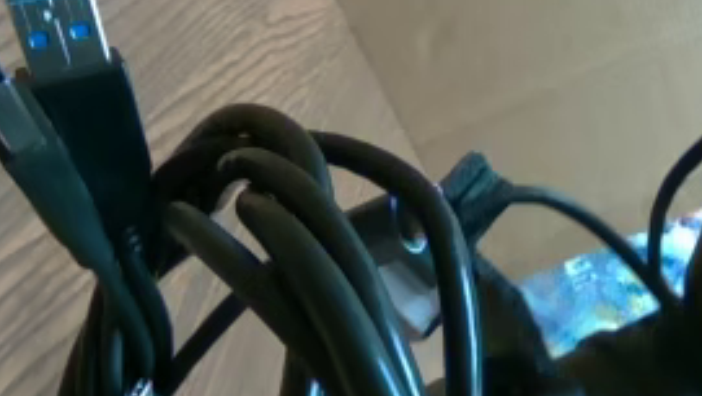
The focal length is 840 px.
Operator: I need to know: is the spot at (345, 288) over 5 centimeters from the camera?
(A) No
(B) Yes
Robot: B
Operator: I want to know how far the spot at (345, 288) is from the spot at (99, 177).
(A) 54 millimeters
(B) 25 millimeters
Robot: A
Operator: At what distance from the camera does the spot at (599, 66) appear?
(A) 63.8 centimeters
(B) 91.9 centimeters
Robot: B
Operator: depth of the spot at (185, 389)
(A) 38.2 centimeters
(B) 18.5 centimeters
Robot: A
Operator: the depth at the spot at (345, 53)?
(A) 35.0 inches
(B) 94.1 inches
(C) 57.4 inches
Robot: A
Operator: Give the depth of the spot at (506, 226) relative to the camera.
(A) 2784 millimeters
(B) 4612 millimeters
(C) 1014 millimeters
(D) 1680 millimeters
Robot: C
